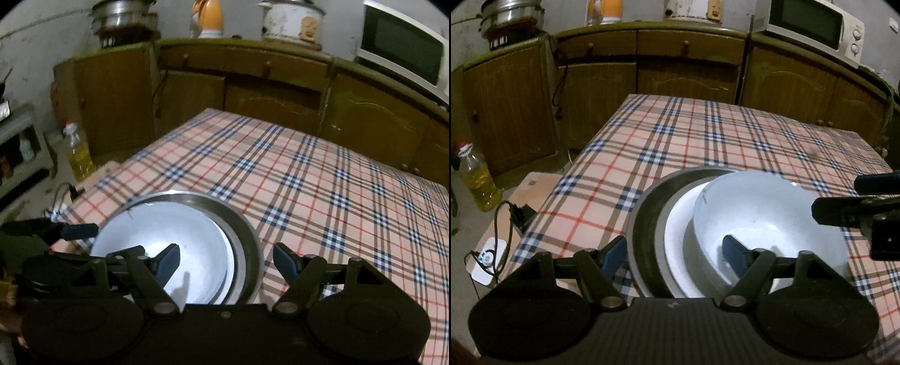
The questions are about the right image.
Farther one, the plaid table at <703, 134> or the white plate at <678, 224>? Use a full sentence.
When the plaid table at <703, 134> and the white plate at <678, 224> are compared by camera distance, the farther is the plaid table.
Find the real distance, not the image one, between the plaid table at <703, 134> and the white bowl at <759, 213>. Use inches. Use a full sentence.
The segment joining the plaid table at <703, 134> and the white bowl at <759, 213> has a length of 10.0 in.
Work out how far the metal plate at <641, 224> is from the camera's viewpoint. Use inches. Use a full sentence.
The metal plate at <641, 224> has a depth from the camera of 7.5 in.
